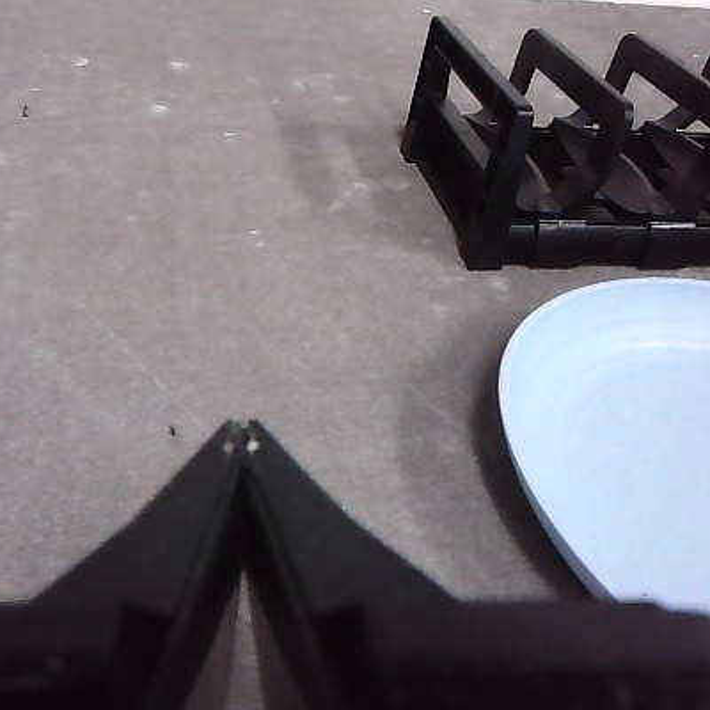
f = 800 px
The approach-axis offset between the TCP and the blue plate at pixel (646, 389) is 15.8 cm.
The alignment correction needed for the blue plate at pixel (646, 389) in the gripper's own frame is 15.4 cm to the right and 7.3 cm down.
